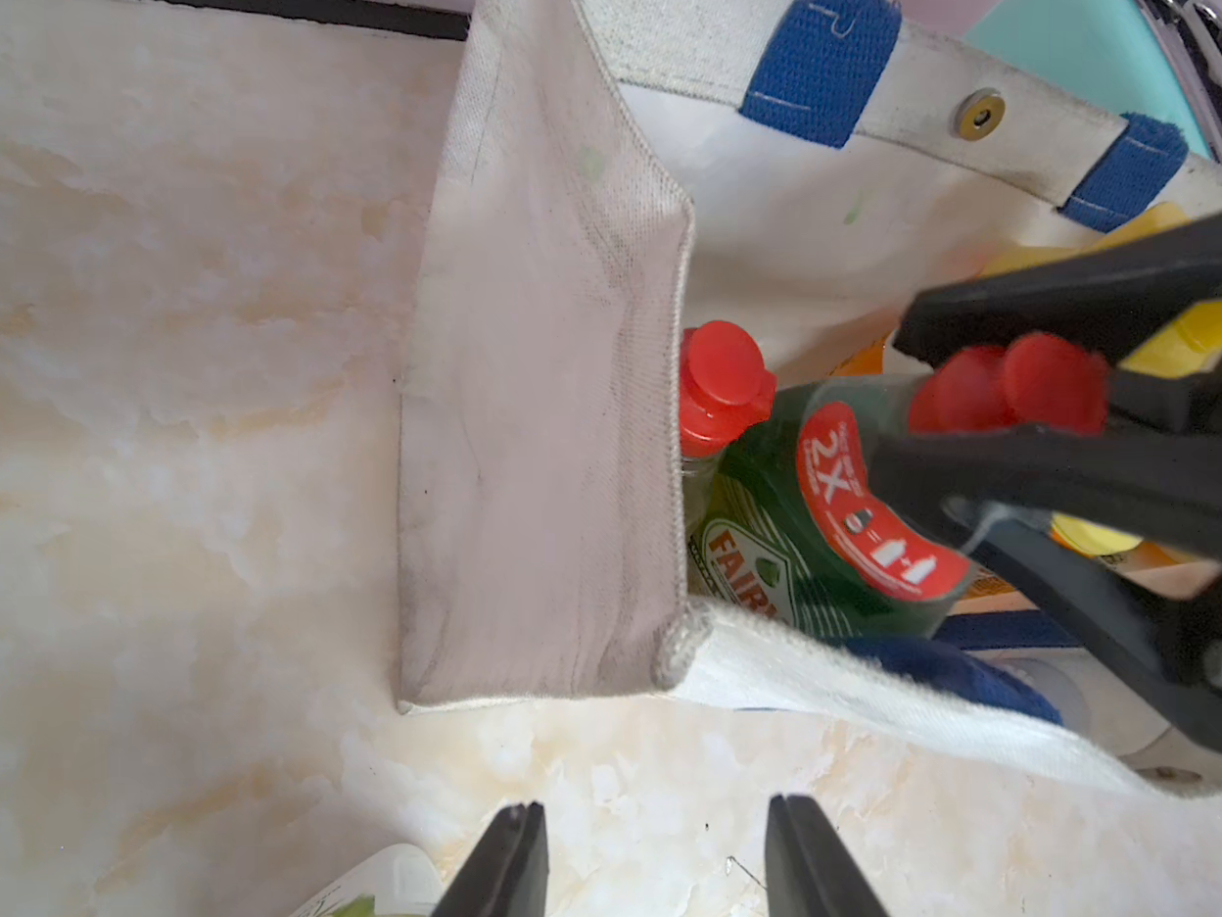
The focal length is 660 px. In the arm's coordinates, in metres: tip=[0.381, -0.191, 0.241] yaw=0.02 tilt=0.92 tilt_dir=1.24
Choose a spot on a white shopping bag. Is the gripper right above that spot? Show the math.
White shopping bag: pixel (634, 214)
Going straight down, the gripper lands at: (434, 778)
Error right in the picture ≈ -0.007 m (measured parallel to the ground, though from here the point appears right of the landing spot)
Error up in the picture ≈ 0.097 m
Picture right, in the arm's axes = (cos(yaw), sin(yaw)) = (cos(0.02), sin(0.02)) = (1.000, 0.020)
Picture up, in the arm's axes = (-sin(yaw), cos(yaw)) = (-0.020, 1.000)
Move = error right × picture right + error up × picture up = -0.007 × (1.000, 0.020) + 0.097 × (-0.020, 1.000) = (-0.009, 0.097) m
New position = tip + move = (0.381, -0.191) + (-0.009, 0.097) = (0.372, -0.094) m
Length of the move = √((-0.009)² + 0.097²) = 0.097 m
Lined up (within 0.02 m)? 0.097 ≥ 0.02, so no
